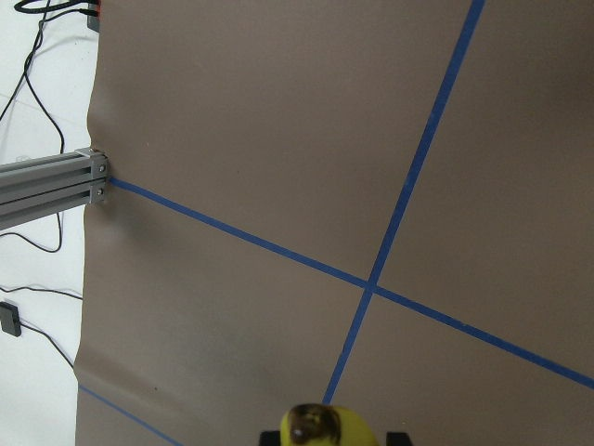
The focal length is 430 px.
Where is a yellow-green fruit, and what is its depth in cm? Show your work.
Location: (310, 425)
Endpoints: (281, 424), (366, 424)
Size in the image = 366 − 281 = 85 px
True size ≈ 3.0 cm
Distance from the camera = focal length × true size / size in the image = 430 × 3.0 / 85 = 15.2 cm
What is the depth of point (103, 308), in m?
0.648
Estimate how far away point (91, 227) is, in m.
0.603
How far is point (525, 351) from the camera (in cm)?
43.1
